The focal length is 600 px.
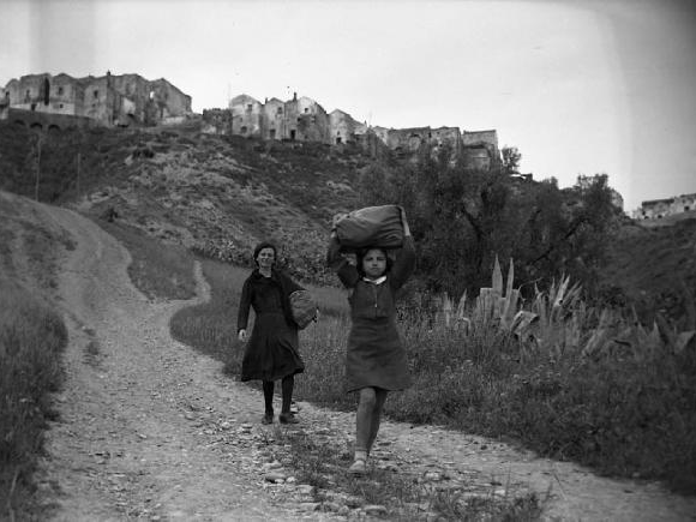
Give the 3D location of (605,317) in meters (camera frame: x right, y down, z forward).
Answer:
(3.13, 0.69, 7.33)

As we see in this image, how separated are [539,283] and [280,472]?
13621mm

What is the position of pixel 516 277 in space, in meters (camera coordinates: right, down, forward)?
(4.71, 0.47, 16.84)

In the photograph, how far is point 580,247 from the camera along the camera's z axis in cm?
1876

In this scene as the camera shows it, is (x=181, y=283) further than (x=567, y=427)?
Yes

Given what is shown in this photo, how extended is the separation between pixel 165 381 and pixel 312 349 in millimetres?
2572

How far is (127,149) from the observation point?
60.7 m

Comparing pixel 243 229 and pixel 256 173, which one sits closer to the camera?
pixel 243 229

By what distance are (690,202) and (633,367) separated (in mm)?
1615

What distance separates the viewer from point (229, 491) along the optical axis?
4520 mm

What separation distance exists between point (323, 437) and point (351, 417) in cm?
111

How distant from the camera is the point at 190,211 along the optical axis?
4534 centimetres

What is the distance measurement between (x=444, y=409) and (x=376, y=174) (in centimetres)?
1268

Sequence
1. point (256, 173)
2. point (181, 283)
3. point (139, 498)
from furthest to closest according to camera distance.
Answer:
1. point (256, 173)
2. point (181, 283)
3. point (139, 498)

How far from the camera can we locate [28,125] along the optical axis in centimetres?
7325

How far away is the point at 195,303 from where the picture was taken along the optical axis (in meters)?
21.0

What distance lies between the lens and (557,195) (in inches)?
765

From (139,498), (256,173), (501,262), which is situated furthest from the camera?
(256,173)

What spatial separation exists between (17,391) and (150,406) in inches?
80.8

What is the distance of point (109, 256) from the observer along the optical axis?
26806mm

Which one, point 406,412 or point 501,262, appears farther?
point 501,262

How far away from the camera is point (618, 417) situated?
4803 millimetres

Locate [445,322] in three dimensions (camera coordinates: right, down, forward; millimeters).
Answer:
(1596, 998, 9826)
